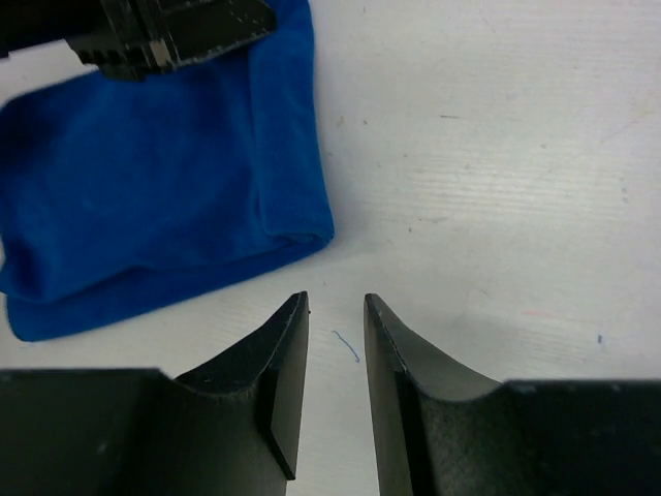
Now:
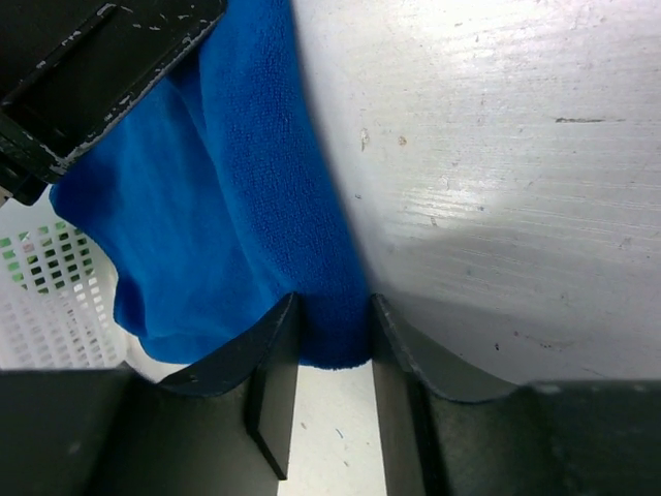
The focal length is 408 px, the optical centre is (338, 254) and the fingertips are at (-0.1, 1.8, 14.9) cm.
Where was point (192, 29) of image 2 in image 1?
[257, 30]
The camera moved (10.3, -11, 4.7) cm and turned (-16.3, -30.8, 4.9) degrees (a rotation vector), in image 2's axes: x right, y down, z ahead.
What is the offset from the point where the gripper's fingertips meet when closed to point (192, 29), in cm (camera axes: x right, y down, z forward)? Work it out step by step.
Match in image 1: (257, 30)
Lens distortion: small
Corrected for the turn = (257, 30) rotated by (16.3, 30.8, -4.9) degrees = (461, -167)
Parallax in x = 461 - 192 = 269 px
Pixels from centre = 461 - 338 = 123 px
Depth = (focal length · move right - pixels from centre · move ahead) / parallax = (408 · 10.3 - 123 · 4.7) / 269 = (4202.4 - 578.1) / 269 = 3624.3 / 269 = 13.5 cm
Right of the camera ≈ -4.9 cm
Down from the camera ≈ -7.6 cm
Offset = (right, down, depth) - fingertips = (-4.9, -7.6, 13.5) - (-0.1, 1.8, 14.9) = (-4.8, -9.4, -1.4) cm
Between the fingers? no
